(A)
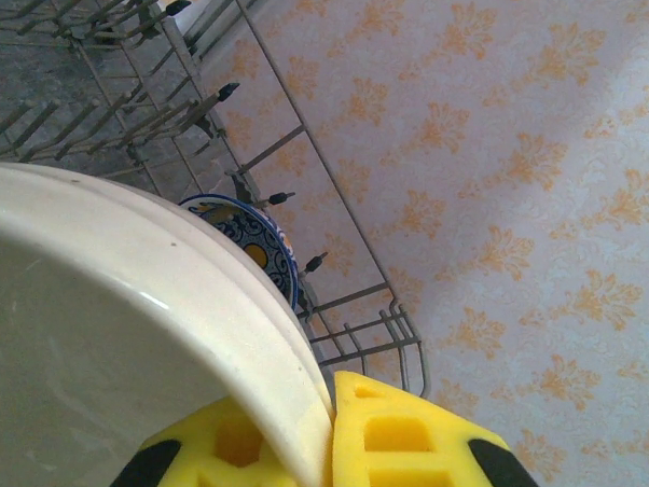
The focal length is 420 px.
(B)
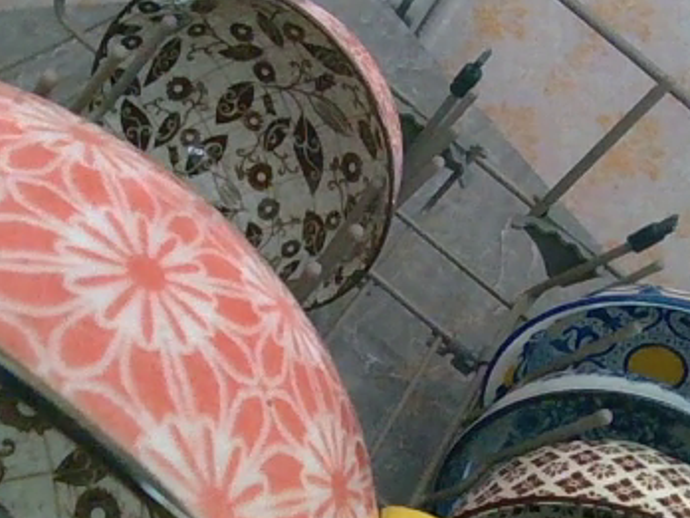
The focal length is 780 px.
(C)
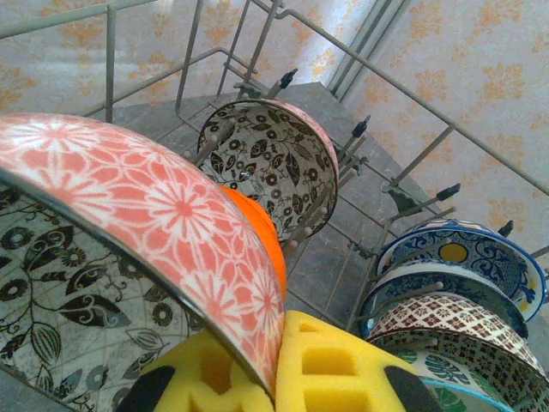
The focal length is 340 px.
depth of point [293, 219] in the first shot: 55.9 centimetres
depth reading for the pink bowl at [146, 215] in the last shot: 5.8 centimetres
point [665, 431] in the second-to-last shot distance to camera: 23.8 centimetres
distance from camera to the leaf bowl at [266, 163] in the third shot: 29.0 centimetres
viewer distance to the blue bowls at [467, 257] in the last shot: 27.5 centimetres
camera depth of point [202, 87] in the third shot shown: 42.6 centimetres
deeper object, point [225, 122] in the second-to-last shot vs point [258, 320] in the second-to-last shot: point [225, 122] in the second-to-last shot
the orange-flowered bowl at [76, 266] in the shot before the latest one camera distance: 6.1 centimetres
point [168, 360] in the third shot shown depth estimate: 6.6 centimetres
